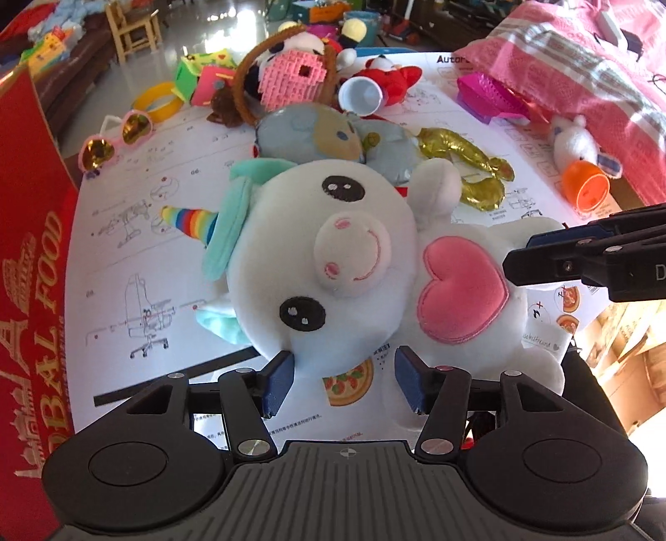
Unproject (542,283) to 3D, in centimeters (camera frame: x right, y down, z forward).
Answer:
(9.4, 0.0, 12.7)

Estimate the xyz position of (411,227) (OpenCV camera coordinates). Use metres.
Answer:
(0.036, -0.031, 0.169)

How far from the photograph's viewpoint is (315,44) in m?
0.31

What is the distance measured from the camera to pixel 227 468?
0.05 metres

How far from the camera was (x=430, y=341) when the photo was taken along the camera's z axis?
0.16 m

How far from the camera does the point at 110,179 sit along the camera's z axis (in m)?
0.29

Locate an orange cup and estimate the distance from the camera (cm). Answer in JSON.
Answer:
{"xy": [587, 192], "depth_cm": 30.7}

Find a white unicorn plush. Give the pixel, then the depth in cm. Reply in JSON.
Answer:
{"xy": [354, 266], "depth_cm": 14.3}

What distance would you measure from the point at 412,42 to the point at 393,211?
223.9cm

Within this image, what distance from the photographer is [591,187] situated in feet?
0.99

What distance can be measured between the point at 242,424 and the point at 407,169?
0.809 feet

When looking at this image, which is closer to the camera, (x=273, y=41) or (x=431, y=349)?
(x=431, y=349)

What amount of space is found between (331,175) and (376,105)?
20.2 cm

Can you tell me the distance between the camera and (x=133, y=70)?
4.674 feet

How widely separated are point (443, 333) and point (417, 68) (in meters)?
0.40

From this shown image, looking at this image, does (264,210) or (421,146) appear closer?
(264,210)

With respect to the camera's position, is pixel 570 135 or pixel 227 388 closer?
pixel 227 388

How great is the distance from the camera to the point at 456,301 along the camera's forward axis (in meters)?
0.16

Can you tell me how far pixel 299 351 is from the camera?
15.0cm
